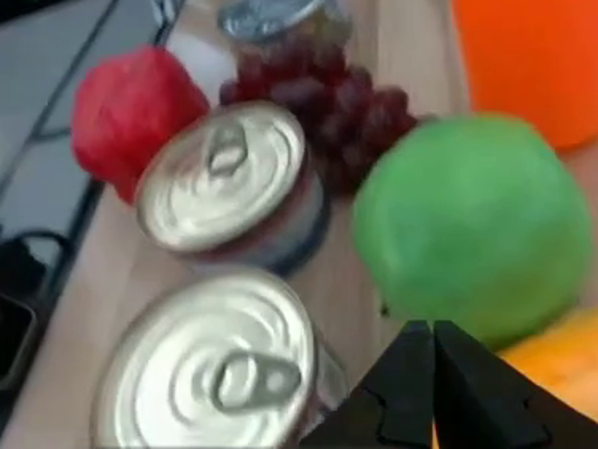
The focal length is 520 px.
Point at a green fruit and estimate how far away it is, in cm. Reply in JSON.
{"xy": [474, 228], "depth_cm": 14.6}
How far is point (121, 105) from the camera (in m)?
0.255
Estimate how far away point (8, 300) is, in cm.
25.5
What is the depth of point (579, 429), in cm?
6.1
